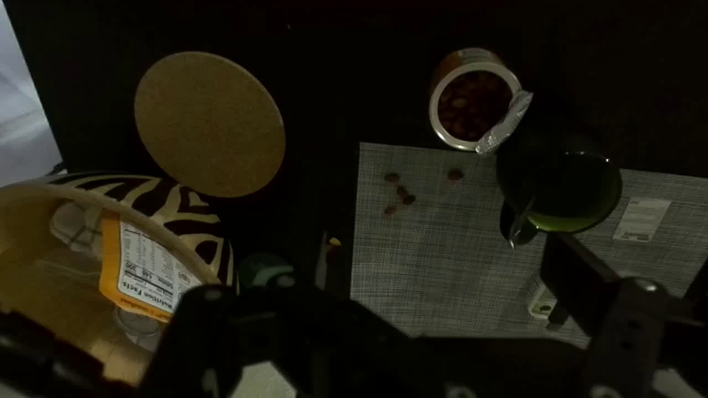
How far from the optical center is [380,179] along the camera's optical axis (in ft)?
1.651

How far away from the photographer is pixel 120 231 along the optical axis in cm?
37.3

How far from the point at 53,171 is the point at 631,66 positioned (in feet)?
2.383

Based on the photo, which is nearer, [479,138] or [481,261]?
[479,138]

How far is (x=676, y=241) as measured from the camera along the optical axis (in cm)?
50.4

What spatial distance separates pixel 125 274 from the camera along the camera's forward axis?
13.18 inches

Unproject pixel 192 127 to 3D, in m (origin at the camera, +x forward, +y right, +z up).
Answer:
(0.494, -0.200, 0.089)

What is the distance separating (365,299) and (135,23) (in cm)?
45.9

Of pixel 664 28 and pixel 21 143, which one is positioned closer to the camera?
pixel 664 28

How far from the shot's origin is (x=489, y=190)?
495 millimetres

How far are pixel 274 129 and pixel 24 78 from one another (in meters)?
0.341

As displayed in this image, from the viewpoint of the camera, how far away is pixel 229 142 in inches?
19.65

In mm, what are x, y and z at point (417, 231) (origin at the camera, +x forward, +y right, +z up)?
(537, 81, -41)

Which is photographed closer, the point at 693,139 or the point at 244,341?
the point at 244,341

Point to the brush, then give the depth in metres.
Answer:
[538,301], 0.539 metres

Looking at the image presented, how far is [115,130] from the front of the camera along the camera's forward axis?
1.681 feet

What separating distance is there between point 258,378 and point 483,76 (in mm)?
494

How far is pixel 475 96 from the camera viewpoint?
0.410 m
